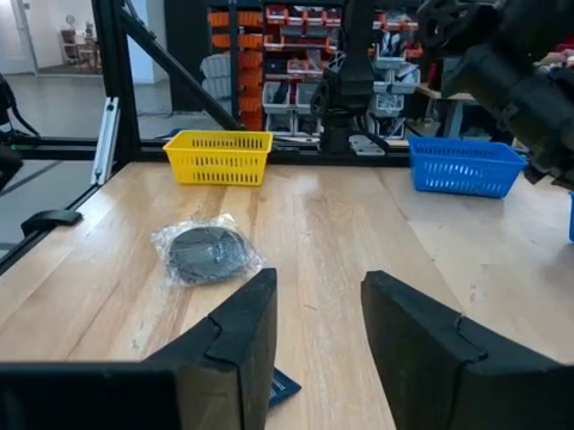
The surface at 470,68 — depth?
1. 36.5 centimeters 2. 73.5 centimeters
1. 36.5 centimeters

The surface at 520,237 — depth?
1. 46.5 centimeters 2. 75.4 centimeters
1. 46.5 centimeters

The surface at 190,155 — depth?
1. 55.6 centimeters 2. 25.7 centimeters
1. 55.6 centimeters

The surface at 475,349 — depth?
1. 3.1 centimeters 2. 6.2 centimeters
2. 6.2 centimeters

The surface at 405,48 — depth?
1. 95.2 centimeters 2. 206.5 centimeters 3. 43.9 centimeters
2. 206.5 centimeters

